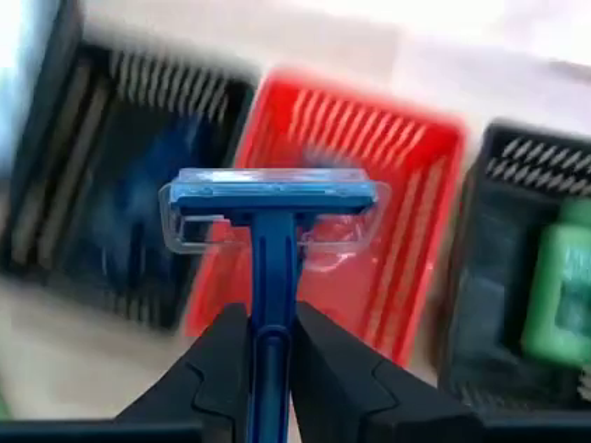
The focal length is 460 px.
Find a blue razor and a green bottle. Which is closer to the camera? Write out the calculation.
Blue razor: at (269, 210), depth ≈ 9.7 cm
Green bottle: at (565, 281), depth ≈ 26.3 cm
Compare the depths: 9.7 < 26.3
Answer: blue razor
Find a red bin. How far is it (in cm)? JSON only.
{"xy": [415, 230], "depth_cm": 26.2}
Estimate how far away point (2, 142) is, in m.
0.270
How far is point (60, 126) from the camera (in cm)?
26.6
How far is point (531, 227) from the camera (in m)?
0.292
